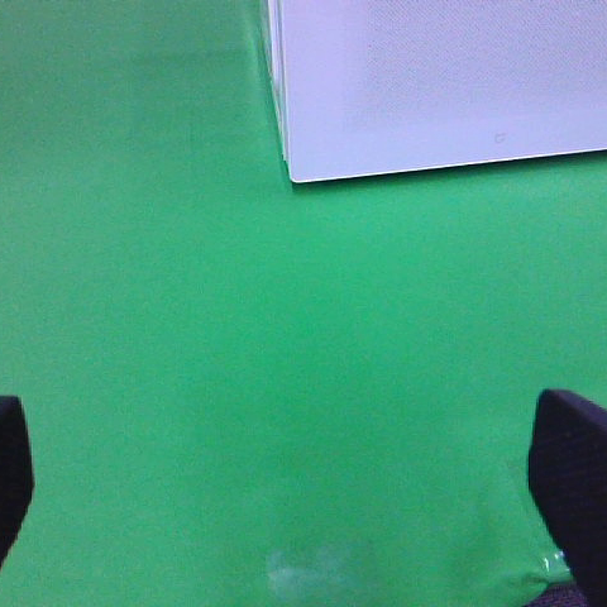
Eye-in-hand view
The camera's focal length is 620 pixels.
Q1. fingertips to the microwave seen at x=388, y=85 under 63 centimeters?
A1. Yes

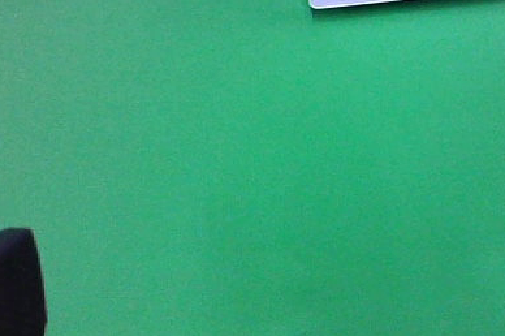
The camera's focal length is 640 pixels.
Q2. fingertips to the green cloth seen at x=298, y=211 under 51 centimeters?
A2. Yes

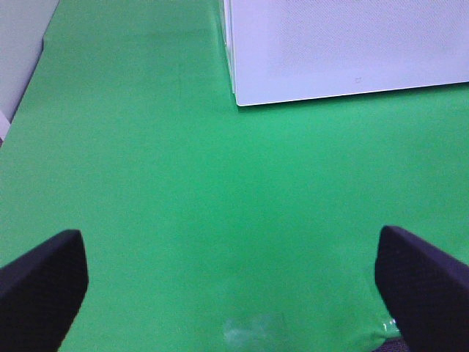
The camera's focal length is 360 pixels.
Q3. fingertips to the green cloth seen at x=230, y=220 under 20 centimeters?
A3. No

